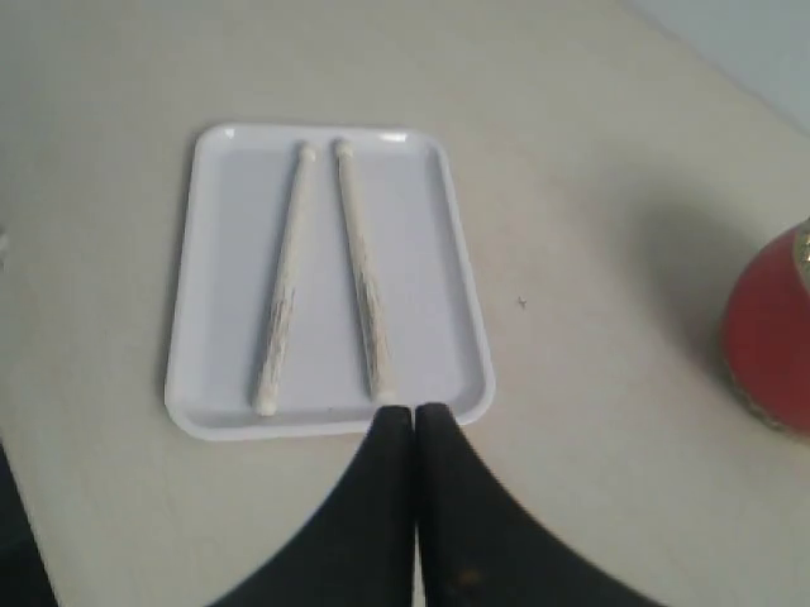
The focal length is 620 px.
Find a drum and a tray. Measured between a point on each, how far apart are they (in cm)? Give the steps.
Drum: at (773, 331), depth ≈ 36.7 cm
Tray: at (467, 297), depth ≈ 43.1 cm
Gap in the image plane ≈ 17.2 cm
Depth gap = 43.1 − 36.7 = 6.4 cm
Distance = √(gap in the image plane² + depth gap²) = √(17.2² + 6.4²) = 18.4 cm
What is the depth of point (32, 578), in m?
0.300
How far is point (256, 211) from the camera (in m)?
0.454
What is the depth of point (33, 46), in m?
0.529
